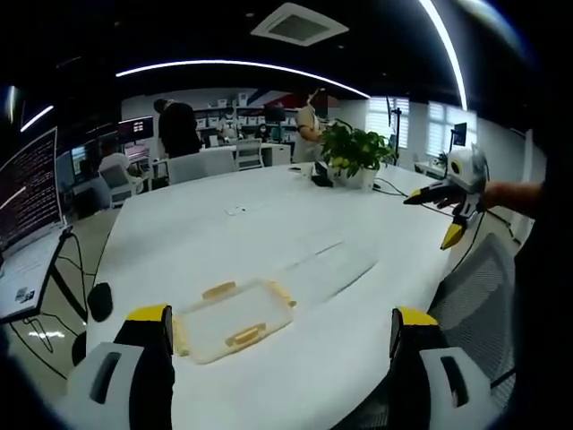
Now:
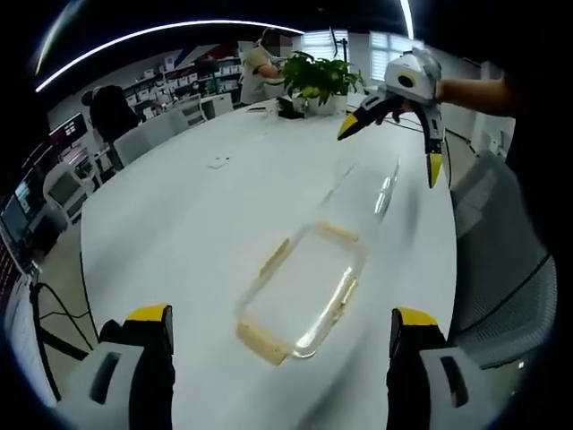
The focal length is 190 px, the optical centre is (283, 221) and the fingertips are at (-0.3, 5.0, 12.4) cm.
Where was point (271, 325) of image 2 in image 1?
[192, 333]
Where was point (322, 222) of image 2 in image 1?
[271, 282]
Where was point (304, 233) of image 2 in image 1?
[255, 285]
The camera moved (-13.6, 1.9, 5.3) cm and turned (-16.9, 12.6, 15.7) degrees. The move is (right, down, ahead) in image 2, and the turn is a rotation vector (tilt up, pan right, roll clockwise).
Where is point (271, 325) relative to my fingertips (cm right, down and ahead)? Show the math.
Same point in image 1: (192, 333)
Lens distortion: too large to triangulate
Depth by eye ≈ 19.4 cm
Right of the camera ≈ -1.4 cm
Down from the camera ≈ 12.0 cm
From the fingertips = (right, down, depth) - fingertips = (-1.4, 12.0, 19.4) - (-0.3, 5.0, 12.4) = (-1.1, 7.0, 7.0) cm
Would the fingertips close on that exact spot? no
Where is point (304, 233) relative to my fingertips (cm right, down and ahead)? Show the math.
Same point in image 1: (255, 285)
Lens distortion: small
Corrected for the turn = (255, 285) rotated by (16.9, -12.6, -15.7) degrees = (225, 239)
Disparity in x = 225 - 304 = -79 px
Pixels from centre = 225 - 283 = -58 px
Depth = (focal length * move right - pixels from centre * move ahead) / disparity = (190 * (-13.6) - (-58) * 5.3) / (-79) = (-2584 - (-307.4)) / (-79) = -2276.6 / (-79) = 28.8 cm
Right of the camera = (x - centre x) * depth / focal length = (304 - 283) * 28.8 / 190 = 3.2 cm
Down from the camera = (y - centre y) * depth / focal length = (233 - 221) * 28.8 / 190 = 1.8 cm
From the fingertips = (right, down, depth) - fingertips = (3.2, 1.8, 28.8) - (-0.3, 5.0, 12.4) = (3.5, -3.2, 16.4) cm
Would the fingertips close on that exact spot? no
